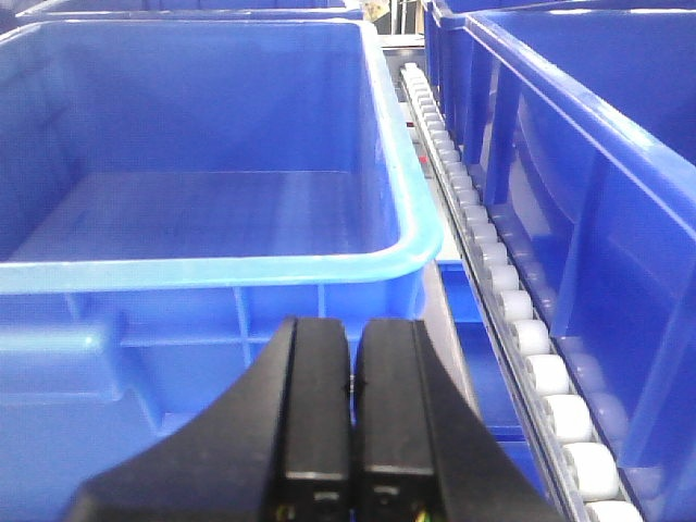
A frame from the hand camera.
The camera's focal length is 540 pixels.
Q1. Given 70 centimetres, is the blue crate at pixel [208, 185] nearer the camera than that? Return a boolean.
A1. true

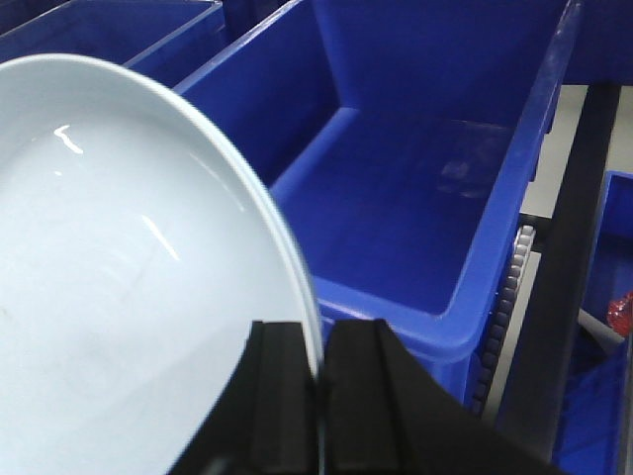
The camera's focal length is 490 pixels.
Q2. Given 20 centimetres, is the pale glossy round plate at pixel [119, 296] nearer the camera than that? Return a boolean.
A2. true

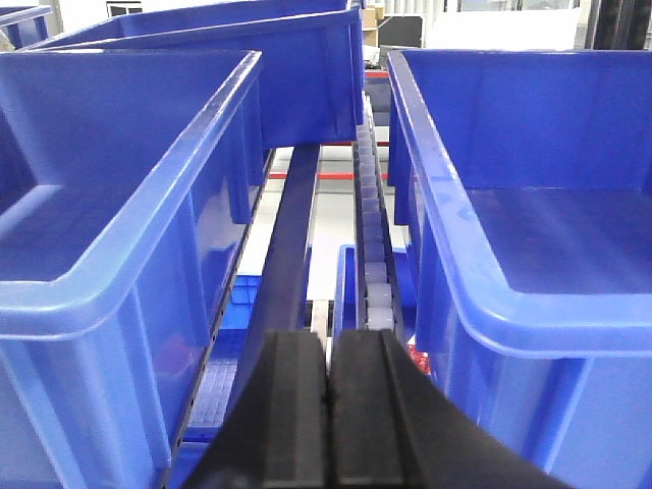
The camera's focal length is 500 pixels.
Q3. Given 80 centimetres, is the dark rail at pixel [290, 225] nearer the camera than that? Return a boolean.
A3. true

